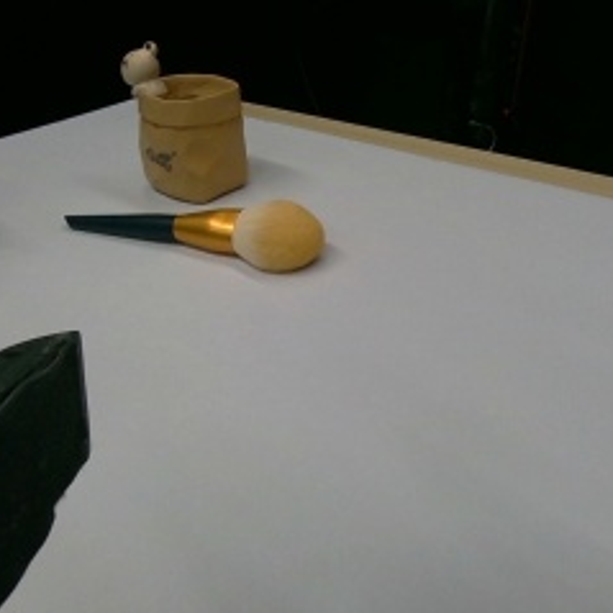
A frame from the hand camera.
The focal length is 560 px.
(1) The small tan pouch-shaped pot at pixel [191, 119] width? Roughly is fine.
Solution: Approximately 8 cm.
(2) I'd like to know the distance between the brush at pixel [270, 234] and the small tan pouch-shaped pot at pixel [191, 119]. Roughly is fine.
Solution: Approximately 13 cm.
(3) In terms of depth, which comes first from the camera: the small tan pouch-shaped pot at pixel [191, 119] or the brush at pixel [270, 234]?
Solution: The brush.
